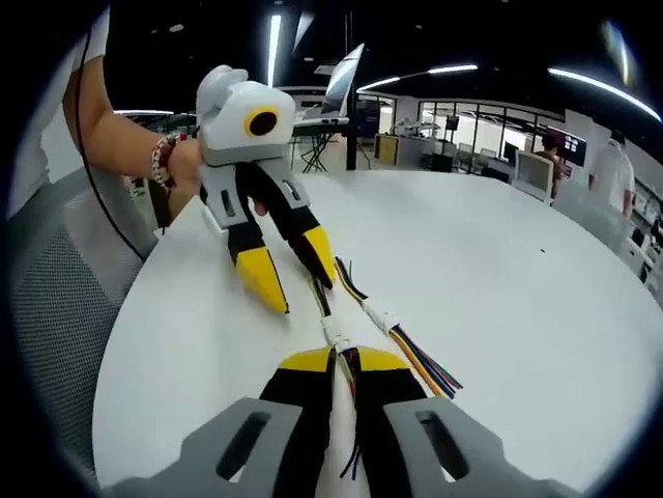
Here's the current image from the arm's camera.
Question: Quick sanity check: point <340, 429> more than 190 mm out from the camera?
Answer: nope

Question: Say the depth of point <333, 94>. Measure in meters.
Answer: 0.592 m

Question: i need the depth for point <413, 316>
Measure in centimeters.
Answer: 16.3 cm

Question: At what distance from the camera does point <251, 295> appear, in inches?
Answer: 7.1 in

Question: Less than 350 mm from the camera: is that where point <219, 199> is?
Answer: yep

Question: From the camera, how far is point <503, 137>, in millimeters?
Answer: 3390 mm

